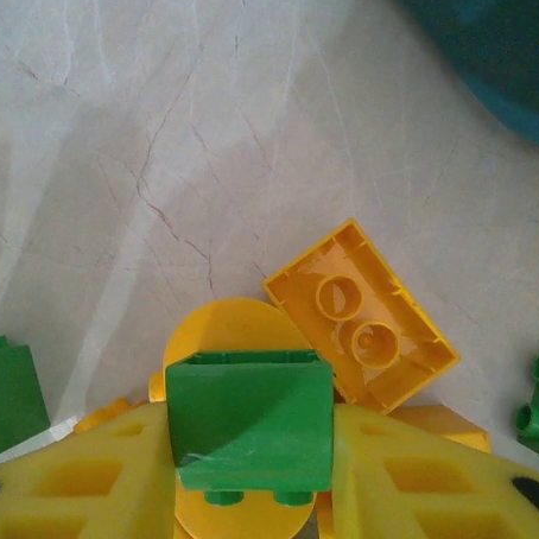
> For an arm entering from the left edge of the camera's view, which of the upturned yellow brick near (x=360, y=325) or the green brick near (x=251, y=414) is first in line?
The green brick.
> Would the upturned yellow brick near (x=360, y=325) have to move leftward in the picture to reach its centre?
Yes.
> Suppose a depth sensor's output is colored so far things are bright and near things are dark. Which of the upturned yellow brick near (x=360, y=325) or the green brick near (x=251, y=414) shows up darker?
The green brick.
